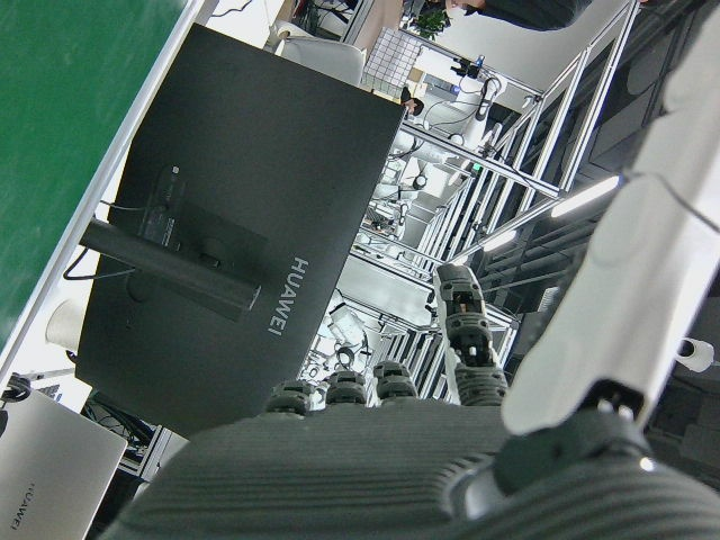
Input: Tell me how far into the scene pixel (266, 453) sits, measured from the camera. In centimeters, please.
Output: Approx. 8.4 centimetres.
Input: How far apart, point to point, are pixel (635, 276) and pixel (63, 420)? In centimeters, please.
Output: Approx. 89.6 centimetres.
Input: Okay, pixel (575, 362) versus pixel (36, 82): which one's closer to the camera?
Output: Pixel (575, 362).
Input: checking depth order, pixel (63, 420) or pixel (254, 264) nearer the camera?
Output: Pixel (254, 264).
Input: Find the depth of pixel (322, 212). In centimeters, please.
Output: Approx. 63.2 centimetres.
Input: What's the distance from my viewpoint to pixel (635, 276)? In centimeters, please.
Output: Approx. 6.9 centimetres.
